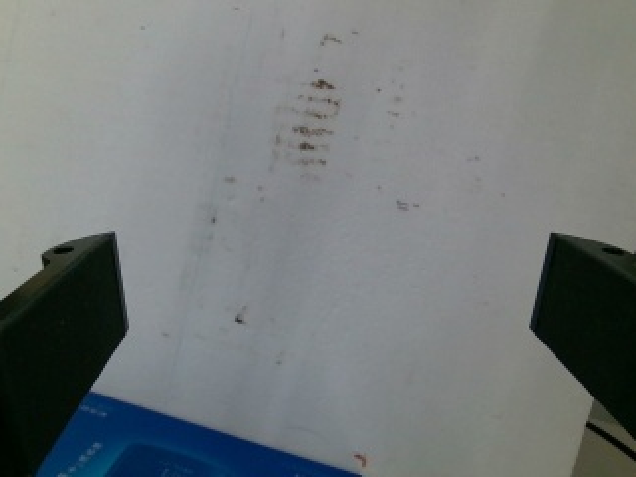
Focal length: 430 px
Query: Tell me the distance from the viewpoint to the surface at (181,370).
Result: The camera is 31.4 cm from the surface at (181,370).
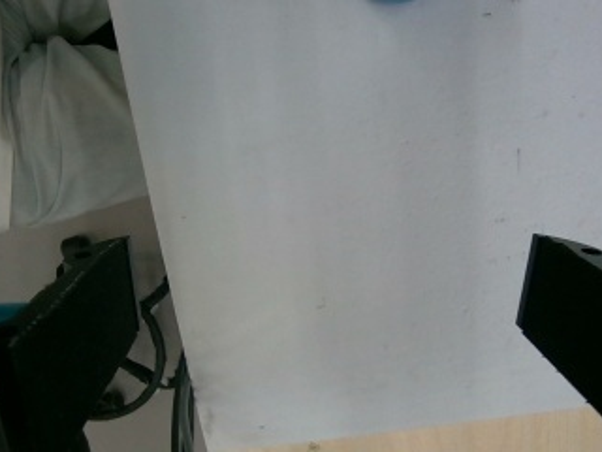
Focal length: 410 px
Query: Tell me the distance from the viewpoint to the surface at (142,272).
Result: The camera is 93.3 cm from the surface at (142,272).
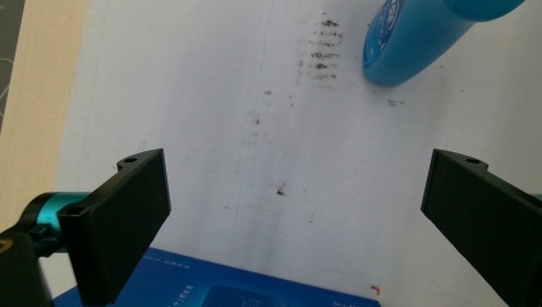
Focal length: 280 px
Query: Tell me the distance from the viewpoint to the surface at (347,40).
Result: The camera is 28.1 cm from the surface at (347,40).
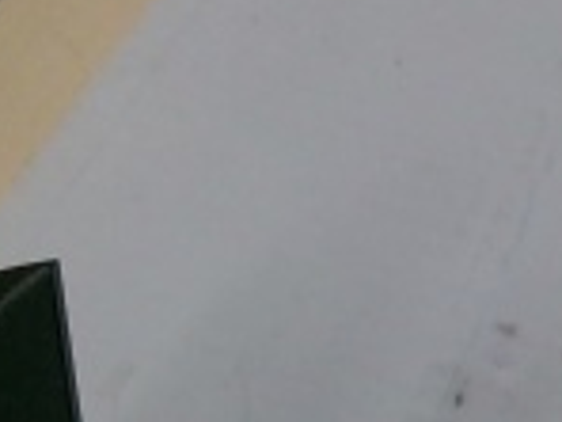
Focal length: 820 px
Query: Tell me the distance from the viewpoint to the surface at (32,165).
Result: The camera is 36.7 cm from the surface at (32,165).
